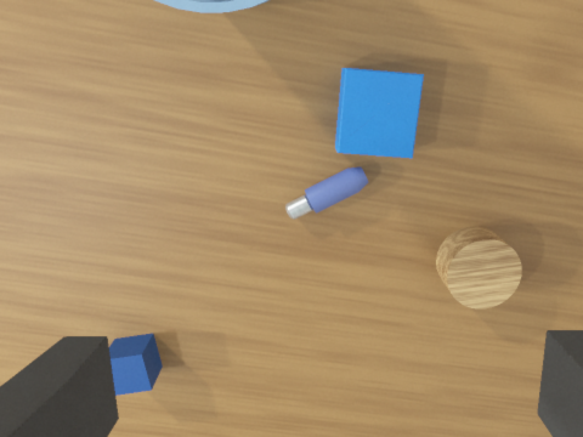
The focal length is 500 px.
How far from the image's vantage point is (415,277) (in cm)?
29.3

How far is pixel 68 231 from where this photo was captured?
288 mm

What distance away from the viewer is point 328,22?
25.3 centimetres

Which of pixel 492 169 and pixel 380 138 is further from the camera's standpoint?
pixel 492 169

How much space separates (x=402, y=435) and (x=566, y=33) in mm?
262

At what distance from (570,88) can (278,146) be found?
0.161 m

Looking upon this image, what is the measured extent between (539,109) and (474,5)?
0.219ft

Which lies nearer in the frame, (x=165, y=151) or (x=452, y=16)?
(x=452, y=16)

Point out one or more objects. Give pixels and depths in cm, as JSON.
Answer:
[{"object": "plug", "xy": [328, 192], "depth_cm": 26.4}, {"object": "block", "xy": [378, 112], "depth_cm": 24.5}, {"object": "cylinder", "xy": [479, 267], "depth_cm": 26.6}]

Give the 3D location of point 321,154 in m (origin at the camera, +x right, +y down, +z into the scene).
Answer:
(0.016, -0.035, 0.272)

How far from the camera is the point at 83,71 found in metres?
0.262

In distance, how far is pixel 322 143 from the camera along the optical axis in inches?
10.66

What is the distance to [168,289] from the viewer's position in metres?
0.297

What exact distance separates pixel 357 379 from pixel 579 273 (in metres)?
0.151

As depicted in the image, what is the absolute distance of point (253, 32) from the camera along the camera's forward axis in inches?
10.03

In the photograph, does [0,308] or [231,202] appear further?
[0,308]

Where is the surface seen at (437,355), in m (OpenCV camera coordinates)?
(0.092, 0.086, 0.308)

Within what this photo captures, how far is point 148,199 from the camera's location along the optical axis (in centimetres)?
28.1
